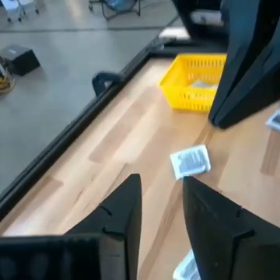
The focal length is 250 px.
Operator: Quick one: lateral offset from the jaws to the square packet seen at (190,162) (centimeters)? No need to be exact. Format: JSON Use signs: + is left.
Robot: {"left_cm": -6}
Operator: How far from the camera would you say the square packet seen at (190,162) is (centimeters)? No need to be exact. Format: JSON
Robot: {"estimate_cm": 37}
